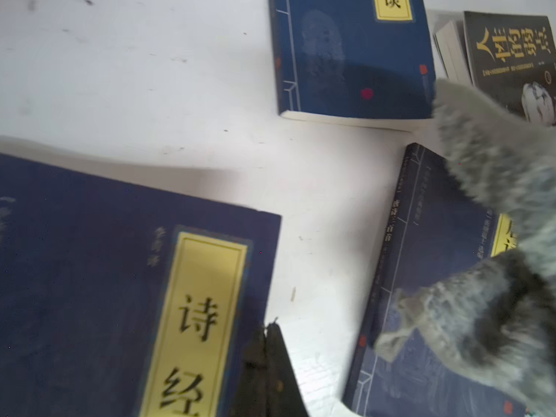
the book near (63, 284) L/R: left
